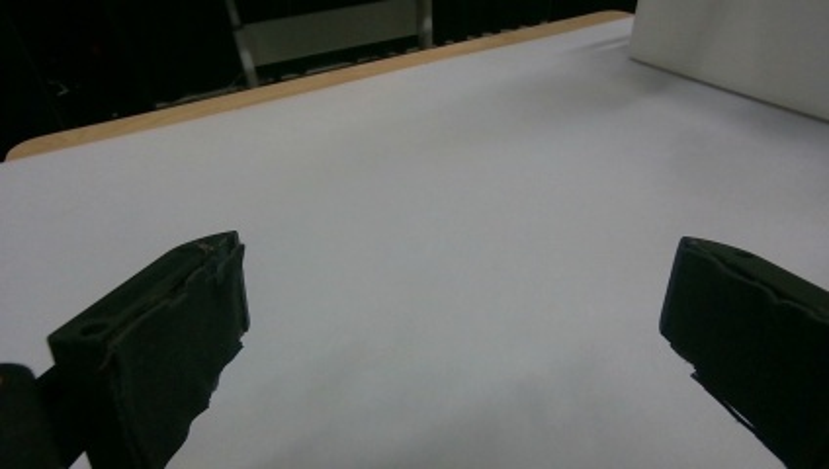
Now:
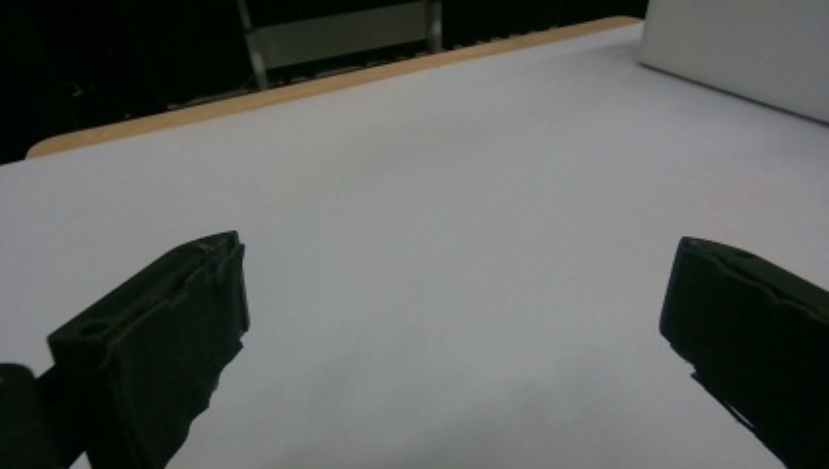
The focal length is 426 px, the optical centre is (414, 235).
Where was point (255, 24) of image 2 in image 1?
[243, 20]
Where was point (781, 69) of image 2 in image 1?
[771, 63]
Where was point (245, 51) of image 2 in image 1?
[234, 48]
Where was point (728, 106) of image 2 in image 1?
[719, 101]
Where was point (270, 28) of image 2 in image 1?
[259, 24]
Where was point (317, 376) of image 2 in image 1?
[311, 380]
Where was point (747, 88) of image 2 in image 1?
[738, 83]
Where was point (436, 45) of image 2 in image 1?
[427, 41]
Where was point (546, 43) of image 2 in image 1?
[537, 39]
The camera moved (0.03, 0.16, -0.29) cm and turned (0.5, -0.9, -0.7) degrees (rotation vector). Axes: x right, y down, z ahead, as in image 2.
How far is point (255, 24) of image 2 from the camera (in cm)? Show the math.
Match in image 1: (243, 20)
Lens distortion: small
Without the rotation = (243, 20) rotated by (-0.5, 0.9, 0.7) degrees = (254, 24)
Disparity in x = 254 − 255 = -1 px, too small to triangulate
Depth ≈ 155.4 cm
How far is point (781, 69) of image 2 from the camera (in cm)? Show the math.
Match in image 1: (771, 63)
Lens distortion: small
Without the rotation = (771, 63) rotated by (-0.5, 0.9, 0.7) degrees = (783, 69)
Disparity in x = 783 − 781 = 2 px, too small to triangulate
Depth ≈ 33.4 cm
